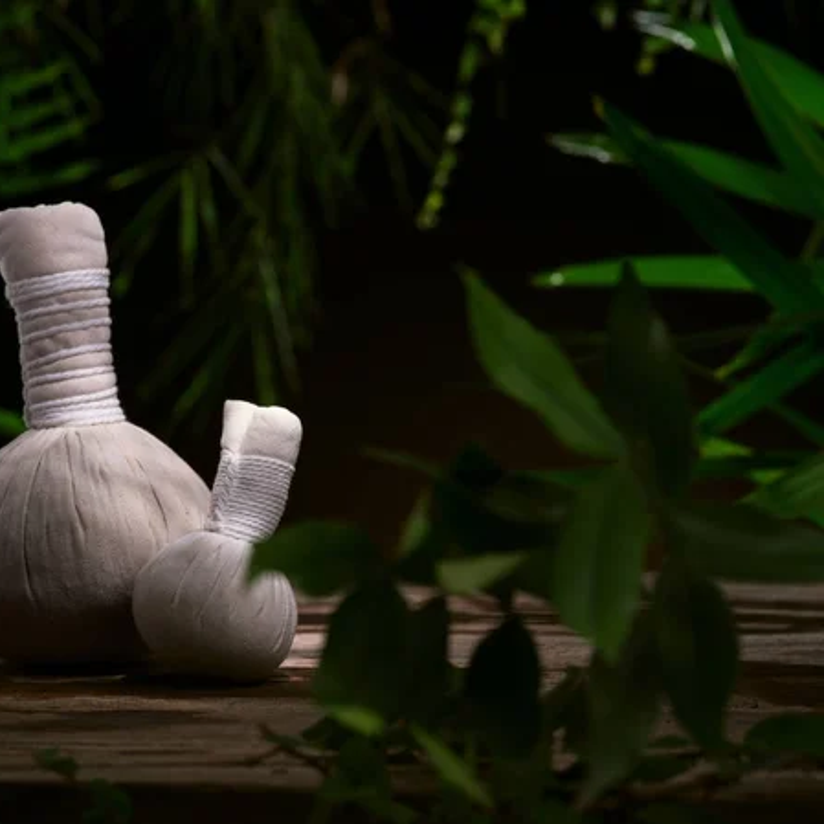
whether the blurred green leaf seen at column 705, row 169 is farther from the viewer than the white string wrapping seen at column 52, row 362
yes
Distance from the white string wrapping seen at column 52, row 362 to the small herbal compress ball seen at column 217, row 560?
11.2 cm
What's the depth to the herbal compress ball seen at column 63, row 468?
85.5 cm
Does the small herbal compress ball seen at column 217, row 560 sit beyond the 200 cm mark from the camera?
no
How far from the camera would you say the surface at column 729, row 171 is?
105.9 cm
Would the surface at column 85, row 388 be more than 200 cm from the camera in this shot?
no
